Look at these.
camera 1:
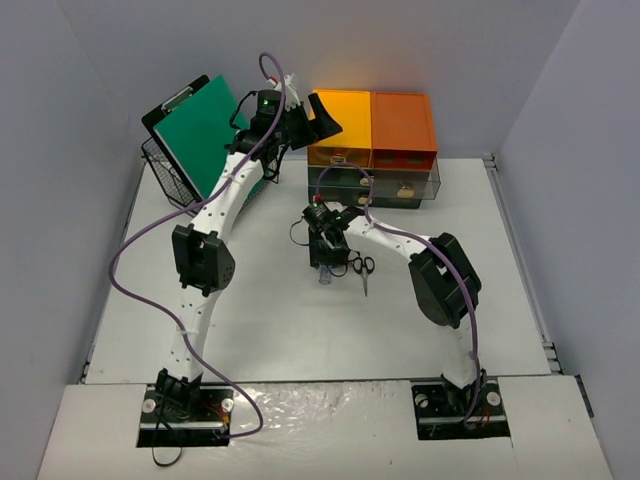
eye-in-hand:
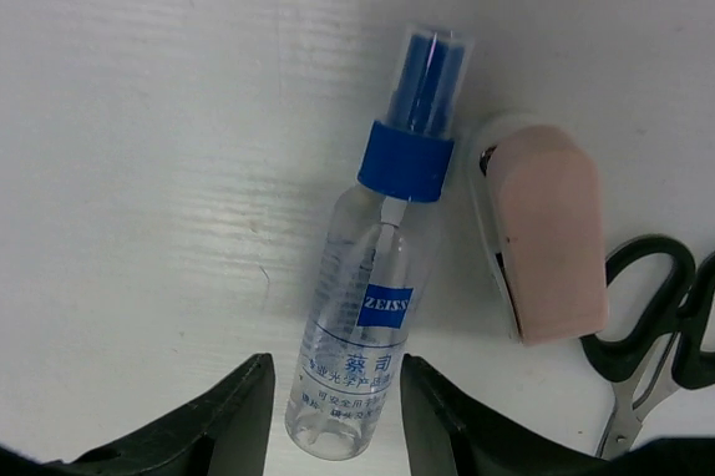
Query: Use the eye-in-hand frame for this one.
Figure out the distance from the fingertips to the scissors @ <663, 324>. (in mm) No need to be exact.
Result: 107 mm
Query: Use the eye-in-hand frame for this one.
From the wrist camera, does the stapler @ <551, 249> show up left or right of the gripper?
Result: Right
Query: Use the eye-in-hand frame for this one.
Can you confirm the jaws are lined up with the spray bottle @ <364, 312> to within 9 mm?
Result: Nope
